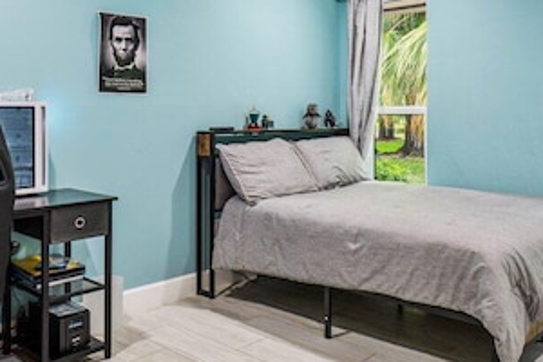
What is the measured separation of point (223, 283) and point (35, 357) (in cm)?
144

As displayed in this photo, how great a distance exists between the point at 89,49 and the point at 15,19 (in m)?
0.42

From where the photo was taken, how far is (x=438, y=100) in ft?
14.1

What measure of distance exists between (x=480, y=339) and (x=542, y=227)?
76 centimetres

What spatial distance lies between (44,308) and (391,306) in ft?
6.73

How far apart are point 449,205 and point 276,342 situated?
1.26m

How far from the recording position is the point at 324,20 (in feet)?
16.1

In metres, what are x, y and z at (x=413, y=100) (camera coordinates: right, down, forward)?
(1.18, -0.66, 4.60)

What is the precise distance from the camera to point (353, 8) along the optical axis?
4767 mm

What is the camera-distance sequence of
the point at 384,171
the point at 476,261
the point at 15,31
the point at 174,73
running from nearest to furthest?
the point at 476,261 < the point at 15,31 < the point at 174,73 < the point at 384,171

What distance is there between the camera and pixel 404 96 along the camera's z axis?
468cm

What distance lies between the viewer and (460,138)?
165 inches

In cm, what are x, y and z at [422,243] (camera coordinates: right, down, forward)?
(73, 30, 275)

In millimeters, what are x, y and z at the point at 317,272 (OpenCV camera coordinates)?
(270, 498, 3261)

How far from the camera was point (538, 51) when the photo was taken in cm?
372

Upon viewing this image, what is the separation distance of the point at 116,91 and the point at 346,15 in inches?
89.0

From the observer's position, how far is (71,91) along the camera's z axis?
3469 mm

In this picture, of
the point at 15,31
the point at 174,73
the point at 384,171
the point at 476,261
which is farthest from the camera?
the point at 384,171

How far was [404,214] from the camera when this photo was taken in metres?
3.12

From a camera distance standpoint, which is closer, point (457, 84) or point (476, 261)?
point (476, 261)

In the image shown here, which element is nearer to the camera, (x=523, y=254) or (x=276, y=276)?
(x=523, y=254)

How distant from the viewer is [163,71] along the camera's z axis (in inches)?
152

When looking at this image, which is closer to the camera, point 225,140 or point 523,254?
point 523,254
